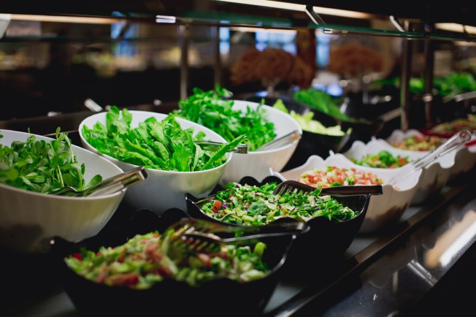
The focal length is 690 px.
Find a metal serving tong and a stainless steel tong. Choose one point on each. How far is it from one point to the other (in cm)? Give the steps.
Metal serving tong: pixel (209, 240), depth ≈ 100.2 cm
Stainless steel tong: pixel (217, 145), depth ≈ 132.1 cm
Difference across the image ≈ 14.6 cm
Depth difference = 132.1 - 100.2 = 31.9 cm
Straight-line distance = √(difference across the image² + depth difference²) = √(14.6² + 31.9²) = 35.1 cm
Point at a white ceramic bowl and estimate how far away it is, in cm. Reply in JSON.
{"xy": [163, 180], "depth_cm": 118.4}
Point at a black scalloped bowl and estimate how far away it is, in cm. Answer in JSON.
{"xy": [319, 232], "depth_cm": 112.0}
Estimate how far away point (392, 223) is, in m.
1.390
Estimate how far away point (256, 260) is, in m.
1.028
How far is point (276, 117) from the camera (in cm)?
165.4
